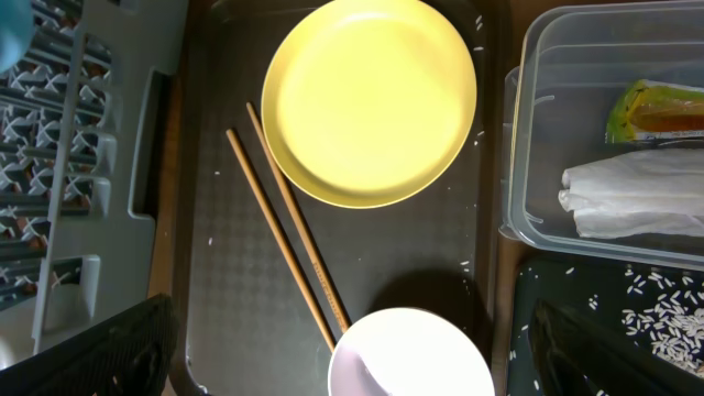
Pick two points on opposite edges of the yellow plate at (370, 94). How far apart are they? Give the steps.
Actual size ≈ 18.6 cm
Edge pixels: (262, 103), (475, 103)
Apparent size = 475 − 262 = 213 px
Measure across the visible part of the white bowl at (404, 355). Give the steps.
Actual size ≈ 10.8 cm
Edge pixels: (333, 352), (479, 352)
Apparent size = 479 − 333 = 146 px
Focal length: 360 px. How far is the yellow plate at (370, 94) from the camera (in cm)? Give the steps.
Distance = focal length × actual size / apparent size = 360 × 18.6 / 213 = 31.4 cm
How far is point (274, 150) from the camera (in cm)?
32.5
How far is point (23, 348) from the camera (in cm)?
29.5
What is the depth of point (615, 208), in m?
0.245
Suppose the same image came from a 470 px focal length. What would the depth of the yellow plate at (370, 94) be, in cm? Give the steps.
Distance = focal length × actual size / apparent size = 470 × 18.6 / 213 = 41.0 cm
